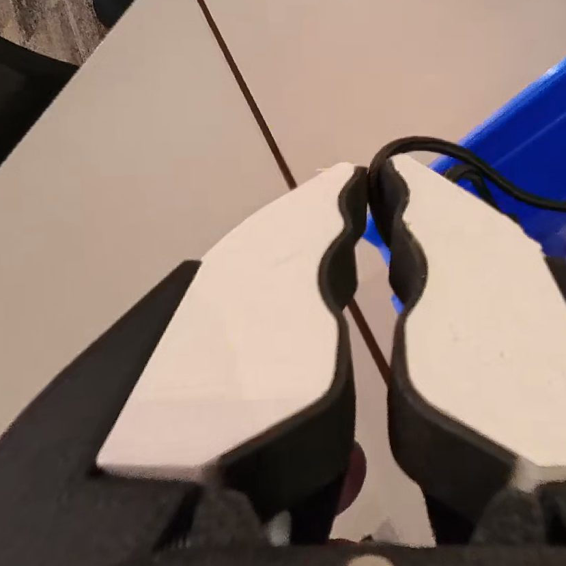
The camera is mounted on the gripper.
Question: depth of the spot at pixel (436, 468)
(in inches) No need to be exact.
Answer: The depth is 3 in.

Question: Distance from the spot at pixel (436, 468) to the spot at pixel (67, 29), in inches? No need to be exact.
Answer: It comes to 89 in.

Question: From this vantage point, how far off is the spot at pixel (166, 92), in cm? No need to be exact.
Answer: The camera is 49 cm from the spot at pixel (166, 92).

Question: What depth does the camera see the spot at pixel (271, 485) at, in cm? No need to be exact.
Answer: About 7 cm from the camera.

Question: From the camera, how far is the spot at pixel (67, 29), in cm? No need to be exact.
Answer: 198 cm or so.

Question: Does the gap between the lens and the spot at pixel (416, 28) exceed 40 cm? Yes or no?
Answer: No.

